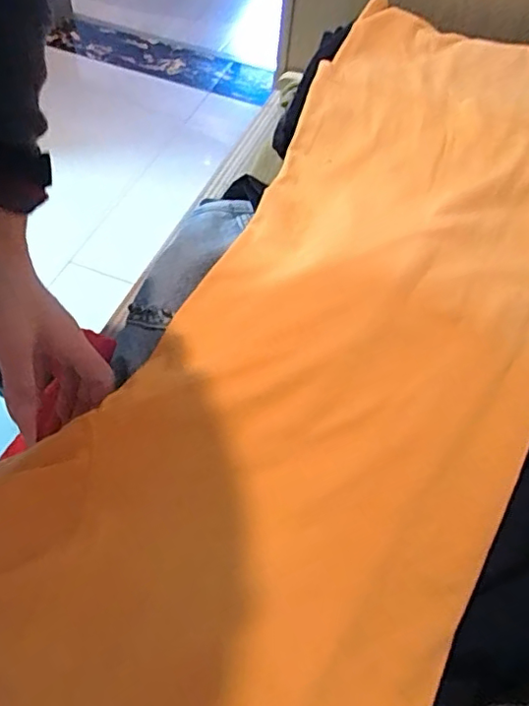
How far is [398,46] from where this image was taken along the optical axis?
62.7 centimetres

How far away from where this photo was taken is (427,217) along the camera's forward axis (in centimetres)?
48.0

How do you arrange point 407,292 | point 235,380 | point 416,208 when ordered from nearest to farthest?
point 235,380 < point 407,292 < point 416,208

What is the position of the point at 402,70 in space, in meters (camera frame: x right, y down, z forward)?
(0.139, -0.287, 0.603)

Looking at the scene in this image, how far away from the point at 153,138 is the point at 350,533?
1569 mm

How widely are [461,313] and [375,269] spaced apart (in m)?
0.07

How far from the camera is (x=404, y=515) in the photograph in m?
0.32

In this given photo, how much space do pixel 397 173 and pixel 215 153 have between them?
1.21 metres

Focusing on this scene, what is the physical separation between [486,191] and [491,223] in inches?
1.59

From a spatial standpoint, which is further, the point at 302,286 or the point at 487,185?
the point at 487,185

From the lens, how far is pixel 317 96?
0.54 metres

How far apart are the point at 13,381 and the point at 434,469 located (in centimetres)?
26.6

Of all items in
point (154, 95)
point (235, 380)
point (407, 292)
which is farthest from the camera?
point (154, 95)

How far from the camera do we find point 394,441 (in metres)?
0.35

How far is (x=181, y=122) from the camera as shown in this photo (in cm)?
166.4

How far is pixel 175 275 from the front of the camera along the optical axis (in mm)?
457

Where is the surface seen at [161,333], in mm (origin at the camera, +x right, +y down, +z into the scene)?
(-80, -13, 421)

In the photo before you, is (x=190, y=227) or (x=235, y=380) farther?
(x=190, y=227)

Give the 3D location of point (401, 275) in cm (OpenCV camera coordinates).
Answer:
(10.3, -5.7, 43.5)

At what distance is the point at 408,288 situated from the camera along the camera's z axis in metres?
0.42

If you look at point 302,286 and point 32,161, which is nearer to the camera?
point 32,161

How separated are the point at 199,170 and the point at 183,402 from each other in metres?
1.37

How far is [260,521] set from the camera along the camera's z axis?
319 mm
